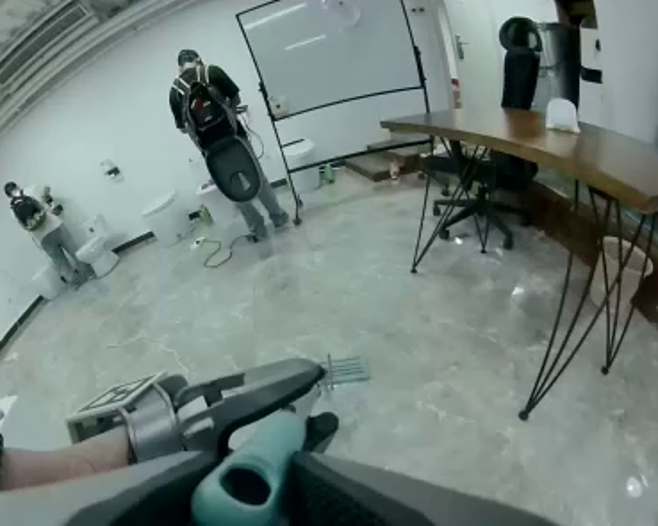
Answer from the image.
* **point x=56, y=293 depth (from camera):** 8.5 feet
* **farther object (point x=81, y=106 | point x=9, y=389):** point x=81, y=106
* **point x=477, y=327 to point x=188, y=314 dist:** 5.2 feet
